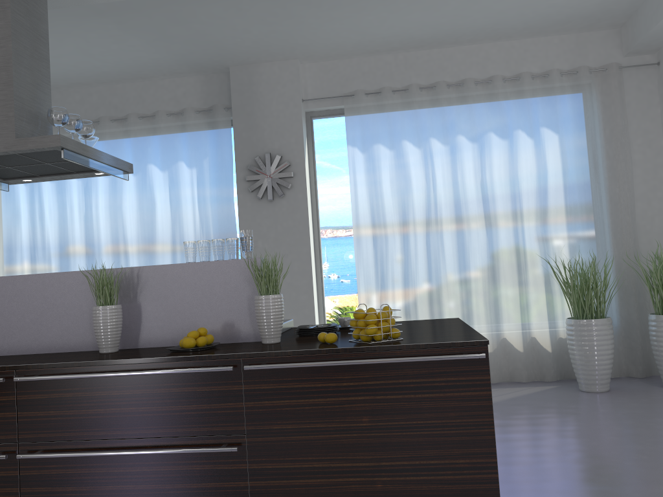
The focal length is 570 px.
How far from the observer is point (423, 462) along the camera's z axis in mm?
2472

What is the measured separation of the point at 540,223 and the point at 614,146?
1046 mm

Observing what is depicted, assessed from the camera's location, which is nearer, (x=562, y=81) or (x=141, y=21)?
(x=141, y=21)

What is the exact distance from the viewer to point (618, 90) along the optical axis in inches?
225

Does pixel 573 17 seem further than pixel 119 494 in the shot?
Yes

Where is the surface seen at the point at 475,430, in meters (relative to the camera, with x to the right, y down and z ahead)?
(0.62, 0.78, 2.45)

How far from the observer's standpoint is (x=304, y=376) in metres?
2.55

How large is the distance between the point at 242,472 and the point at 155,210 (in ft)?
14.0

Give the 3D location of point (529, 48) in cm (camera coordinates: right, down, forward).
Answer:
(205, -206, 593)

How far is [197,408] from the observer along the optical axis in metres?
2.60

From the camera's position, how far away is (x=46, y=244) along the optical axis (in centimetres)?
641

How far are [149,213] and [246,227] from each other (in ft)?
3.68

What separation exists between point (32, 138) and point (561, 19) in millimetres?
4787

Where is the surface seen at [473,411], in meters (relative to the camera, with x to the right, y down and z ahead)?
(0.61, 0.70, 2.46)

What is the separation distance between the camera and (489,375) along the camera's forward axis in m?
2.46

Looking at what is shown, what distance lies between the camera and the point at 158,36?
5304mm

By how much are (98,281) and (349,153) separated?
361 centimetres

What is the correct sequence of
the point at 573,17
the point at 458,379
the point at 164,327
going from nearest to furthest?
the point at 458,379, the point at 164,327, the point at 573,17

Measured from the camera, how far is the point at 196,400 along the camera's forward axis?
8.54 feet

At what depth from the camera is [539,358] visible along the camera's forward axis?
226 inches

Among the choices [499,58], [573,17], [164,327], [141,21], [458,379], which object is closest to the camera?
[458,379]

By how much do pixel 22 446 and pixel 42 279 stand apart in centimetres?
94

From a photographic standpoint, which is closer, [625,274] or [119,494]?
[119,494]
